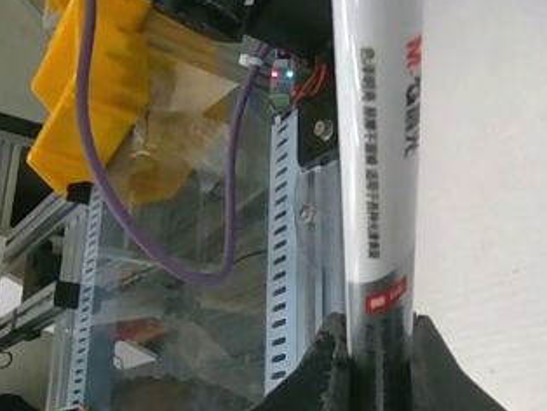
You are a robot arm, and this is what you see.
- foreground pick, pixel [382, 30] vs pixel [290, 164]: Pixel [382, 30].
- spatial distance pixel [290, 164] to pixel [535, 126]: 8 in.
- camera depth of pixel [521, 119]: 12 in.
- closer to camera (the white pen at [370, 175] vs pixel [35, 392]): The white pen at [370, 175].
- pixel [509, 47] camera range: 13 in.
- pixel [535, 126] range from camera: 12 in.
